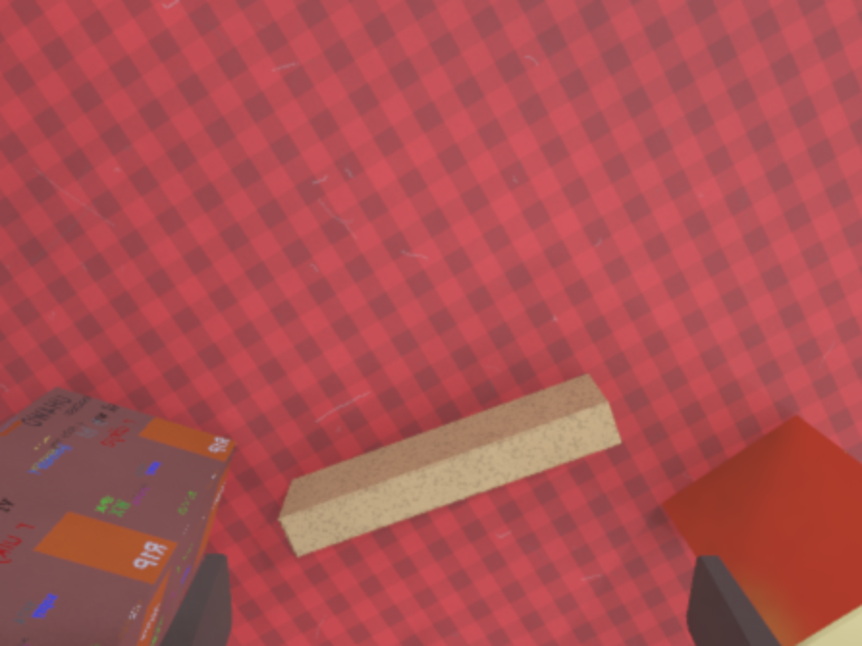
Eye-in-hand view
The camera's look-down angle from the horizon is 77°.
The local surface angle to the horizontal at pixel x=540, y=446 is 0°.
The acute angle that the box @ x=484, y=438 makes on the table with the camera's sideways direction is 21°.
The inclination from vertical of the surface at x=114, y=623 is 0°.
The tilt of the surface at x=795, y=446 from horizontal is 90°.
